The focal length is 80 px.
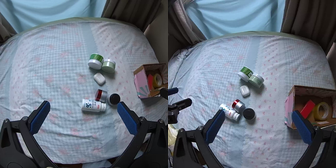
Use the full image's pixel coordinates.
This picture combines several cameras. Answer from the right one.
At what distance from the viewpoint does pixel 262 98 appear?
15.27 inches

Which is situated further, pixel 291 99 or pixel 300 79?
pixel 300 79

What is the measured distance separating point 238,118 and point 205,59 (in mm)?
558

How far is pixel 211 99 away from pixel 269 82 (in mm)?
352

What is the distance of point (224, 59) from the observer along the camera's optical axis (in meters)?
0.534

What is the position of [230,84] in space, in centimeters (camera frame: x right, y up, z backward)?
(-12.7, -0.3, -44.6)

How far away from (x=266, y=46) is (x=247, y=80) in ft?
1.030

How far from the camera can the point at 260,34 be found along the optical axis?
590mm

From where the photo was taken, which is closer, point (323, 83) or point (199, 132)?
point (199, 132)

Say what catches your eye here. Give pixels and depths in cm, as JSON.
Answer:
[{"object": "open cardboard box", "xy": [316, 90], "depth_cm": 27.4}, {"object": "red block", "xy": [308, 107], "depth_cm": 28.4}, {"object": "white earbud case", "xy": [244, 90], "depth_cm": 40.4}, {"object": "white pill bottle", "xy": [229, 112], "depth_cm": 34.2}, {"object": "black lid", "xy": [249, 113], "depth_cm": 32.9}, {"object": "bed", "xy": [283, 62], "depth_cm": 44.6}]

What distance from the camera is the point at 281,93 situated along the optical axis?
0.380 metres

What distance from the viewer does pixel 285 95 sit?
373 millimetres

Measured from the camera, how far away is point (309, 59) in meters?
0.427

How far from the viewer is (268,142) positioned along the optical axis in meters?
0.289

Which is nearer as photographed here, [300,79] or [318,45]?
[300,79]

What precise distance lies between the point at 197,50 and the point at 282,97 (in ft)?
3.084

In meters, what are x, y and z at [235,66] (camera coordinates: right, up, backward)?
(-0.107, 0.111, -0.492)

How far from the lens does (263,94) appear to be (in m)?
0.396
